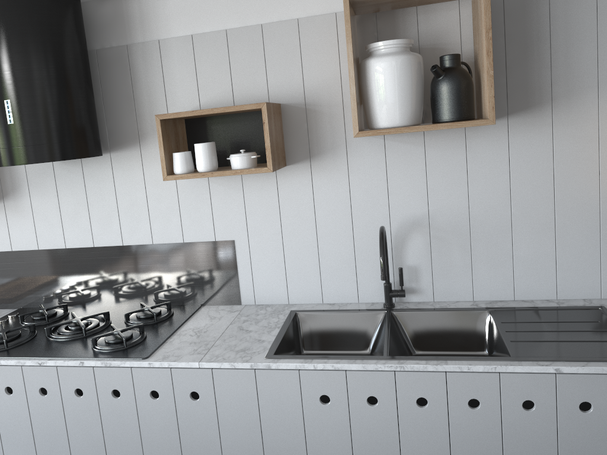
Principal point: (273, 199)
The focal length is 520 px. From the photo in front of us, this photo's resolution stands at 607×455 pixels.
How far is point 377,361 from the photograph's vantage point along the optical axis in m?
1.67

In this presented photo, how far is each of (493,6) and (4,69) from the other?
1834 millimetres

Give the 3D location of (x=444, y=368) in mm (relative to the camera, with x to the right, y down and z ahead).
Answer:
(524, 516, 1600)

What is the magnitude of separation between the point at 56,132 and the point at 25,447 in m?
1.23

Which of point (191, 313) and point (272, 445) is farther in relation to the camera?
point (191, 313)

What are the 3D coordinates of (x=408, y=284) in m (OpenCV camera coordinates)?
(0.56, 0.35, 2.16)

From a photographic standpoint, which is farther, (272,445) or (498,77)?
(498,77)

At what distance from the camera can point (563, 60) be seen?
1.90 meters

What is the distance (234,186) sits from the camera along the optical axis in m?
2.27

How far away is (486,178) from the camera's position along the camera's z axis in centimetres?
203

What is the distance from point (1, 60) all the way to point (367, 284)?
66.4 inches

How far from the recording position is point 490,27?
1.68 m

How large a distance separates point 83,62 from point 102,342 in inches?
44.2

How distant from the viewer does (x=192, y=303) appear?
7.88 feet

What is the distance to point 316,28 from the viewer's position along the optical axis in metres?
2.09

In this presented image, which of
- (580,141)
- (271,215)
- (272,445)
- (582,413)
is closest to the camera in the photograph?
(582,413)

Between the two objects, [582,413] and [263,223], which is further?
[263,223]

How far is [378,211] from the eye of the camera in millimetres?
2141

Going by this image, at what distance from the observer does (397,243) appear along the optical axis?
7.03 feet

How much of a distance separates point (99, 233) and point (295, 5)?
4.42ft

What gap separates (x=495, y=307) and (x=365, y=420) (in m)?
0.72

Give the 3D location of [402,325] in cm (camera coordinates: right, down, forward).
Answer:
(51, 50, 206)

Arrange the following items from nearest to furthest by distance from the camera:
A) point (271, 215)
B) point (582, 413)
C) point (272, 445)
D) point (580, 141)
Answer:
point (582, 413) → point (272, 445) → point (580, 141) → point (271, 215)
